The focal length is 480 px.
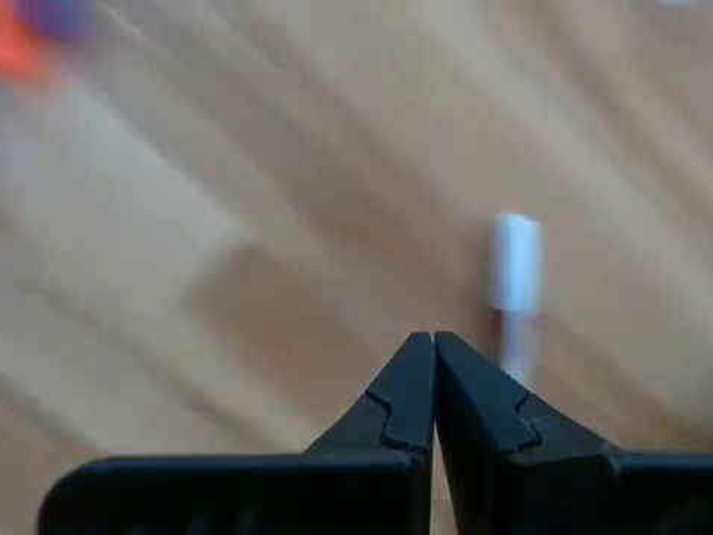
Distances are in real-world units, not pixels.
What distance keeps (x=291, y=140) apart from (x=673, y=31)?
132 millimetres

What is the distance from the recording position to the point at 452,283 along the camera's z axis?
16.0 centimetres

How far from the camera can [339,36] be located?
15.1cm

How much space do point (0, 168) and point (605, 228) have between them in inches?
7.61

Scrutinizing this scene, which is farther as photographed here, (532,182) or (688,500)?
(532,182)

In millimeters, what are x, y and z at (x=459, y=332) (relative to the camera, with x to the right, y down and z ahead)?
(35, 22, 162)

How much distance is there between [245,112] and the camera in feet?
0.501

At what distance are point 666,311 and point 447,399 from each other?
124 mm

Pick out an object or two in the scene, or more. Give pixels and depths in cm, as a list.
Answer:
- wooden tabletop (278, 297): 15.9 cm

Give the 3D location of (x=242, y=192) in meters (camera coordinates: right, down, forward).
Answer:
(-0.036, -0.024, 0.155)

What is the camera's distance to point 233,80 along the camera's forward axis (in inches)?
5.97

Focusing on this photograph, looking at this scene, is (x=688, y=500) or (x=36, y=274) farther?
(x=36, y=274)

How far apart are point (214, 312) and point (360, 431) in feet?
0.351

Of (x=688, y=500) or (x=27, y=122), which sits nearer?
(x=688, y=500)

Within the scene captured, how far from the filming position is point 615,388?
0.166 metres

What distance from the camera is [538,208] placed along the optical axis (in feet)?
0.519

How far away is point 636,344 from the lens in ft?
0.539

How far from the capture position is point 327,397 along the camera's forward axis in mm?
164
